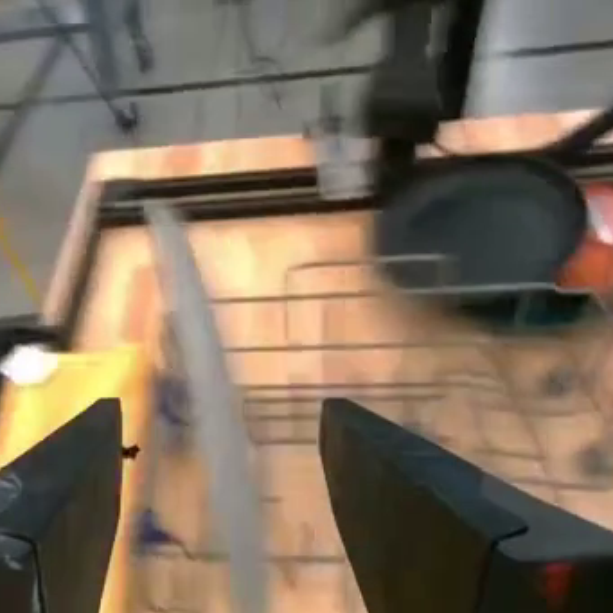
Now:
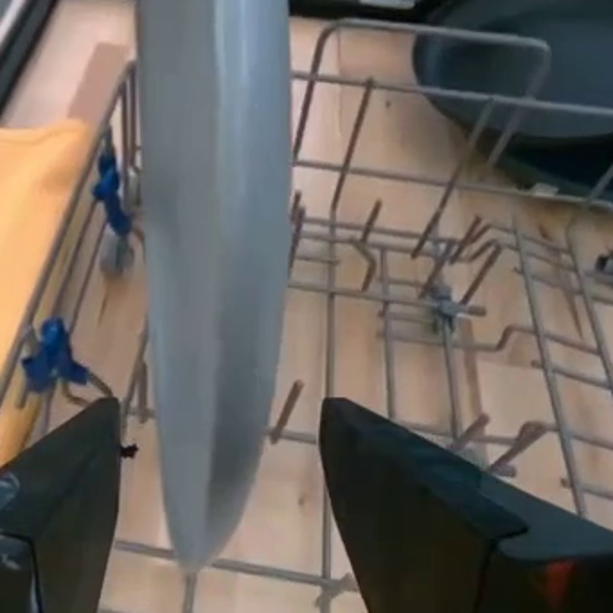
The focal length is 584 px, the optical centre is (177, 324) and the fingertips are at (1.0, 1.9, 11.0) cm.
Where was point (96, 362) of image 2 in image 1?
[174, 527]
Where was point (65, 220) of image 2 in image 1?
[136, 421]
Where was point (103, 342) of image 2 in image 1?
[178, 513]
